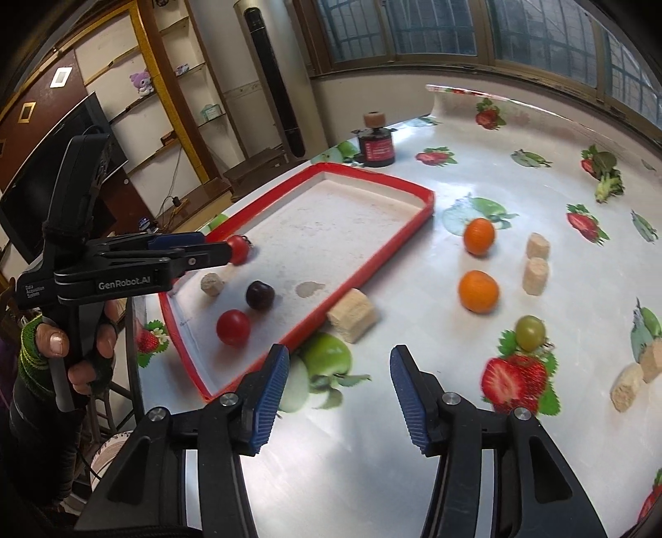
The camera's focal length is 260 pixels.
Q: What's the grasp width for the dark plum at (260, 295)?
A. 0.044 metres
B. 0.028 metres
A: B
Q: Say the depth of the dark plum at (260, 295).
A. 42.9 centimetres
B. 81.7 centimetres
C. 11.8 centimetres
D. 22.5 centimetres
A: D
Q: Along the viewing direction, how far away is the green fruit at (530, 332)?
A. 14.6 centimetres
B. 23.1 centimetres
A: A
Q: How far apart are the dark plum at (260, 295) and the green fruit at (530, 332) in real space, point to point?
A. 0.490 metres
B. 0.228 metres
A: B
